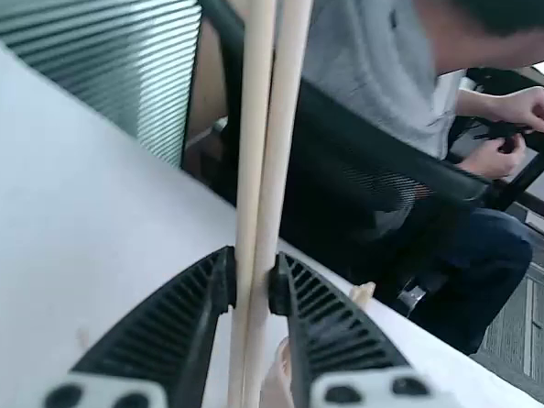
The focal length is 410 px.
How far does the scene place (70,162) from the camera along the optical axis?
0.474m

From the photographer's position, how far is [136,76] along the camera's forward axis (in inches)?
38.14

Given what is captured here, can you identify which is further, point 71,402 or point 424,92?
point 424,92

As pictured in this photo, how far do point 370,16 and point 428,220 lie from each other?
0.276 meters

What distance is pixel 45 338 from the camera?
13.83 inches

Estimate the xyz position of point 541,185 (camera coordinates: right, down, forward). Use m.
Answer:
(1.300, -0.088, 1.997)

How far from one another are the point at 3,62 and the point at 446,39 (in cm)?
55.1

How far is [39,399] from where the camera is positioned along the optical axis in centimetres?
7.2

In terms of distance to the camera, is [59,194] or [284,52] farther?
[59,194]

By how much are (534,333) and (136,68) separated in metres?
1.520

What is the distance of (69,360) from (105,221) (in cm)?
14.6

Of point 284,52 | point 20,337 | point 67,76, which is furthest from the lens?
point 67,76

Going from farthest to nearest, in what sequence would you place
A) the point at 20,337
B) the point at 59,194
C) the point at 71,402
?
the point at 59,194 > the point at 20,337 > the point at 71,402

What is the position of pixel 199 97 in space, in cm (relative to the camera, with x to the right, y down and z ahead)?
(-21.8, -31.8, 123.5)

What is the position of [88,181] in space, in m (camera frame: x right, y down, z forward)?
(-0.206, -0.026, 0.465)

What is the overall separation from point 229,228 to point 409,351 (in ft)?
0.776

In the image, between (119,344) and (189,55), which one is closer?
(119,344)

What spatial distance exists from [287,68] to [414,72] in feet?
1.325

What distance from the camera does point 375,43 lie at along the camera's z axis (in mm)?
432

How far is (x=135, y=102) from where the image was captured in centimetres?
100.8

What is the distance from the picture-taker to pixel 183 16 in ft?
3.229

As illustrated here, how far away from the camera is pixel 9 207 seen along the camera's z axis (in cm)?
41.8

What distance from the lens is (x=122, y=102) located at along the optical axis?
97.1 cm
